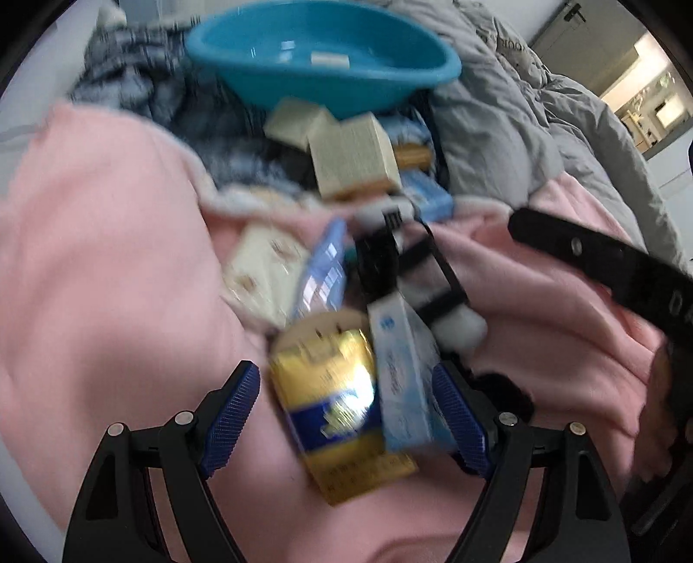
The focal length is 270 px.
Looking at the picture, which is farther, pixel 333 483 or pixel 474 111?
pixel 474 111

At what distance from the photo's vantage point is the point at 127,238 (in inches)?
3.83

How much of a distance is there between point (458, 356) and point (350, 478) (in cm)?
11.2

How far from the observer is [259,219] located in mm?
184

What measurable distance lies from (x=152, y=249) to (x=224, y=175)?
0.14m

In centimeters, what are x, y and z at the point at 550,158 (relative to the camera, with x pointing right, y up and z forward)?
(23.9, 15.7, 21.2)

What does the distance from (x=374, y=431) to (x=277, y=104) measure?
11.50 inches

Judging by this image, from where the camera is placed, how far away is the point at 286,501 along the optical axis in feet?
0.34

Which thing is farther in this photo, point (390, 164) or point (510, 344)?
point (390, 164)

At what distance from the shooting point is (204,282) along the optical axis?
0.14m

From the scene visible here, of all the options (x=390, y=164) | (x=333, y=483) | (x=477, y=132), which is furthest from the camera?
(x=477, y=132)

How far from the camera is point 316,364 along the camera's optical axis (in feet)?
0.43

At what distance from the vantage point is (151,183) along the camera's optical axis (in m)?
0.12

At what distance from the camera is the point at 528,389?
0.474 ft

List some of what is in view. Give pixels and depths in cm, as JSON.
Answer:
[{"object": "light blue box", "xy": [403, 386], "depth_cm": 11.9}, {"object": "gold-and-blue pack", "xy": [338, 407], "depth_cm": 12.3}]

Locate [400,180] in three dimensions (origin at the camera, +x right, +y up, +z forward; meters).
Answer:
(0.051, 0.104, 0.229)

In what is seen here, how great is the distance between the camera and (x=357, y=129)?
182 mm

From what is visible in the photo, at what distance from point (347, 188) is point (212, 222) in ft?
0.35
